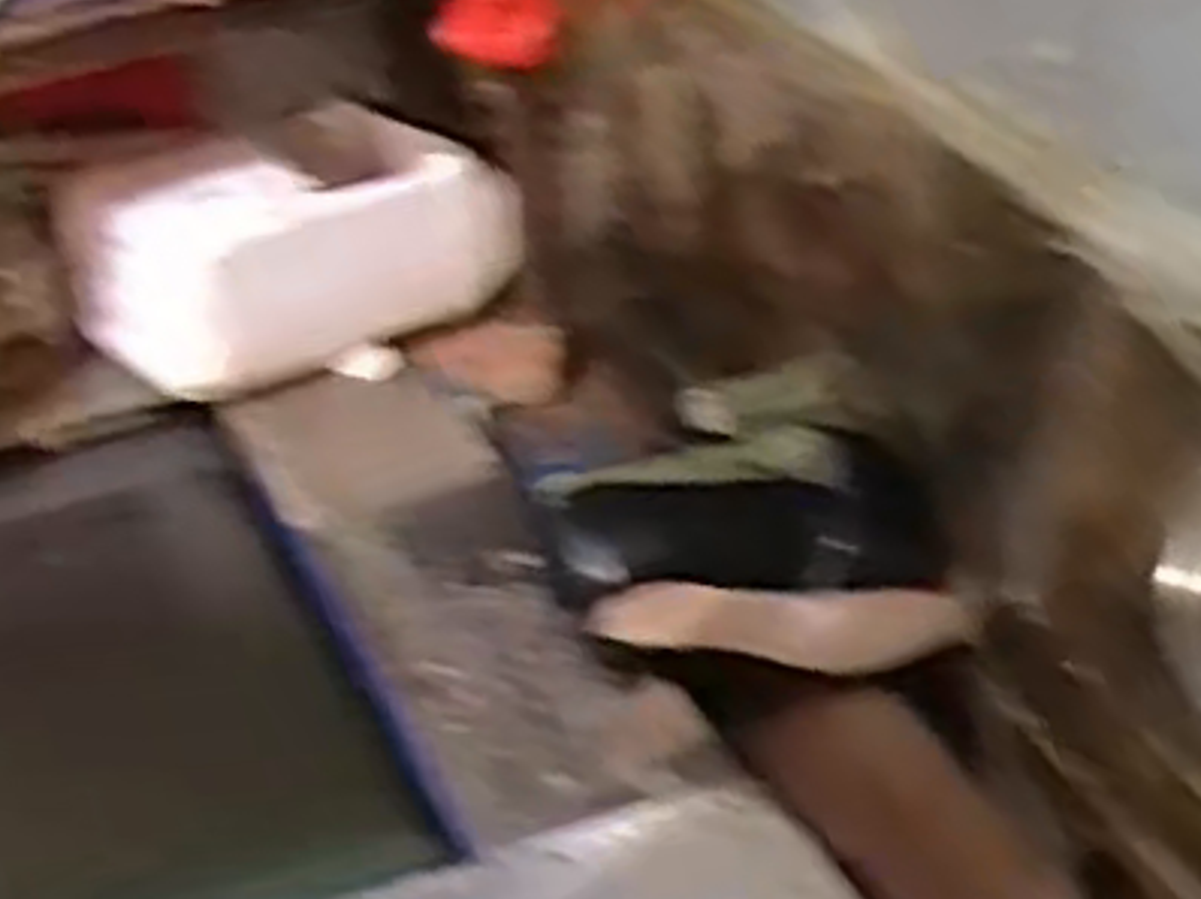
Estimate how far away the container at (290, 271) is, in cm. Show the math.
Edges: (74, 312), (518, 191)
Actual size ≈ 30.3 cm
Size in the image = √((518 - 74)² + (312 - 191)²) = 460 px
Focal length ≈ 1840 px
Distance from the camera = focal length · actual size / size in the image = 1840 · 30.3 / 460 = 121.2 cm
